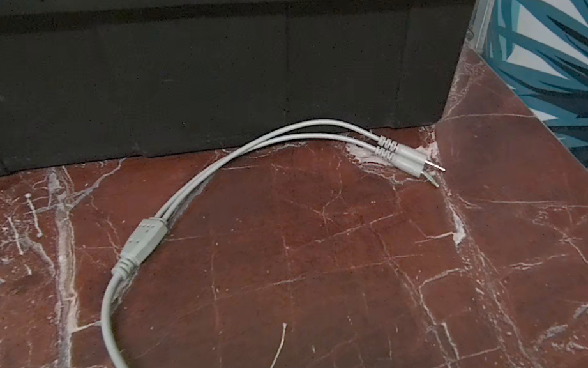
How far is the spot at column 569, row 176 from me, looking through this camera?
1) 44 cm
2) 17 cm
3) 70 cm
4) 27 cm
4
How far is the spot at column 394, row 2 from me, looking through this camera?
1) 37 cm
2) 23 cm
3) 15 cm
2
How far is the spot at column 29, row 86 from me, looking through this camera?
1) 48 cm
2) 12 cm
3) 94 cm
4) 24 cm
4
